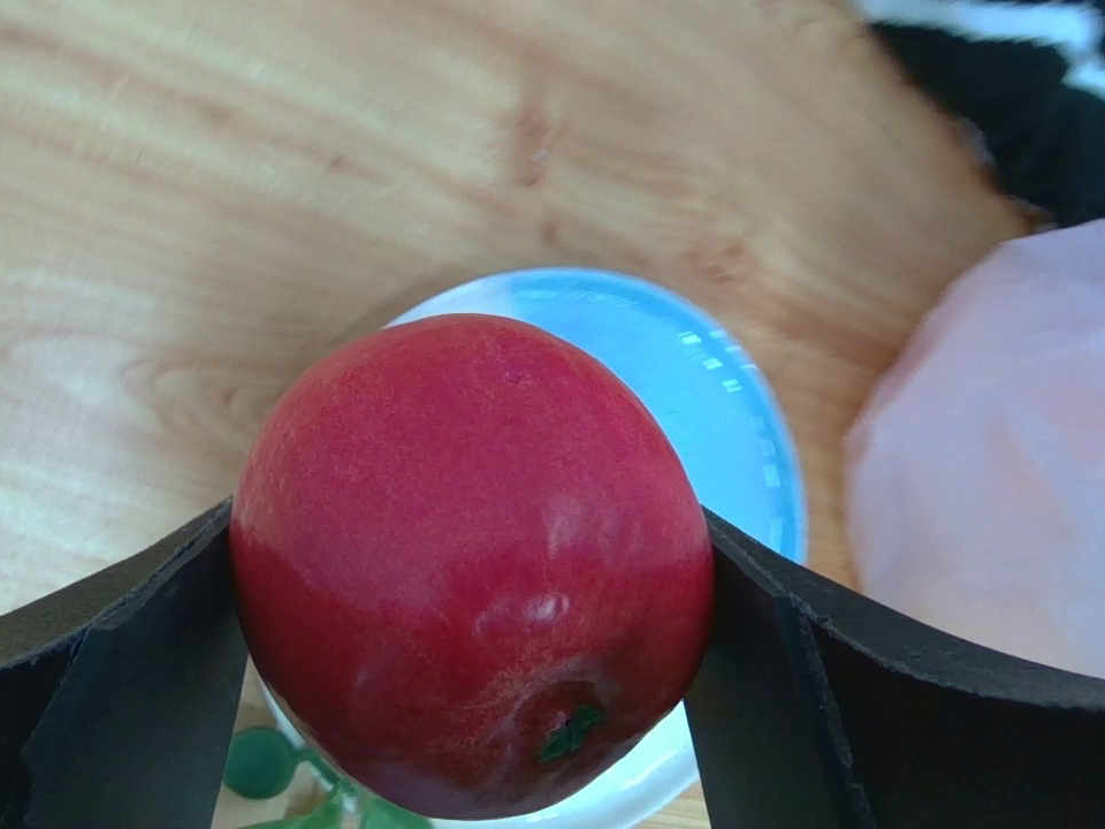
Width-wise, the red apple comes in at 2.6 inches.
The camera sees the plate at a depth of 11.0 inches.
